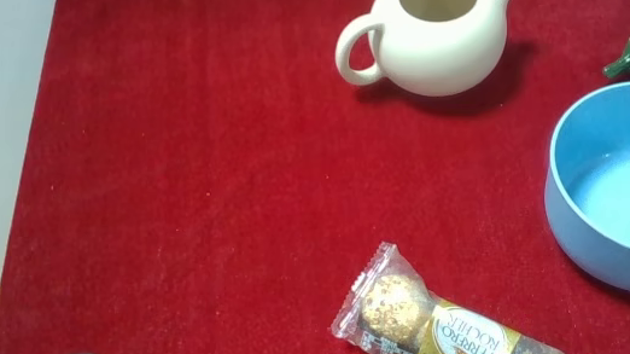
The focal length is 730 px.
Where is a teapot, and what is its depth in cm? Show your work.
Location: (433, 24)
Edge pixels: (348, 23), (506, 34)
Apparent size = √((506 - 348)² + (34 - 23)²) = 158 px
True size ≈ 9.9 cm
Distance from the camera = focal length · true size / apparent size = 730 · 9.9 / 158 = 45.7 cm
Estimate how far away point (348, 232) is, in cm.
42.8
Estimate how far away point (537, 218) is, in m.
0.43
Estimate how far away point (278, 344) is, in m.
0.39
